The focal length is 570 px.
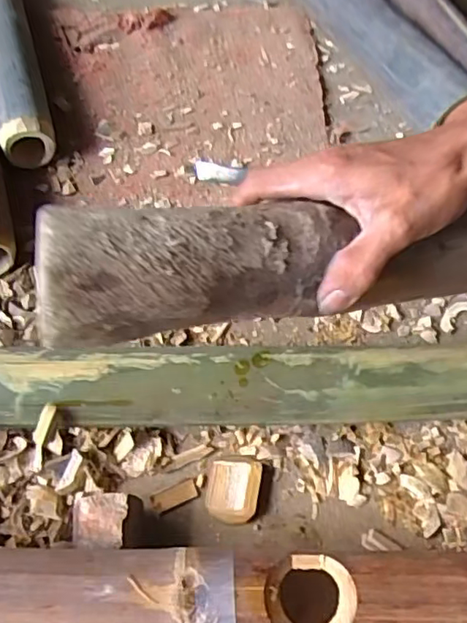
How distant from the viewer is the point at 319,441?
1.531 feet

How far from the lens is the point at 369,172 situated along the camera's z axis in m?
0.291

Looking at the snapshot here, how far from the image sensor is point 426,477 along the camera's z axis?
0.453 metres

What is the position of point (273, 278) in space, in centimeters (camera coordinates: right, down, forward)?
(2.0, -1.7, 29.1)

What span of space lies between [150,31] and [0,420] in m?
0.559

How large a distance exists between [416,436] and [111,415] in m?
0.245

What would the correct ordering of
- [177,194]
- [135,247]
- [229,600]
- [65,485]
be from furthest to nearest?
[177,194] → [65,485] → [229,600] → [135,247]

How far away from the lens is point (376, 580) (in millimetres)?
353

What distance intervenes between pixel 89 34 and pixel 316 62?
30.9cm

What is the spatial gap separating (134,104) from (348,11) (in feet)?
0.917

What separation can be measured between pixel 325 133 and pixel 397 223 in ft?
1.298

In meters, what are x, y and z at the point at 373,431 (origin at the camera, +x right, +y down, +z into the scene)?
(0.114, 0.097, 0.473)

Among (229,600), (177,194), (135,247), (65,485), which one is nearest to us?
(135,247)

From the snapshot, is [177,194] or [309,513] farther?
[177,194]

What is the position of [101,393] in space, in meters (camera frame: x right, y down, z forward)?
(-0.097, 0.060, 0.422)

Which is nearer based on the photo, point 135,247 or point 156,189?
point 135,247

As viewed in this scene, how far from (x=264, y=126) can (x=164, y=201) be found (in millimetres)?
159

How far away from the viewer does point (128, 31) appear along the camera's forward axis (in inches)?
30.19

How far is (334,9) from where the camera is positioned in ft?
2.302

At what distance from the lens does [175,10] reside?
2.583 ft

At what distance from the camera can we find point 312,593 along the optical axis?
355 millimetres

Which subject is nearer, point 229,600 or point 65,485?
point 229,600

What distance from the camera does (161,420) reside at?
434mm
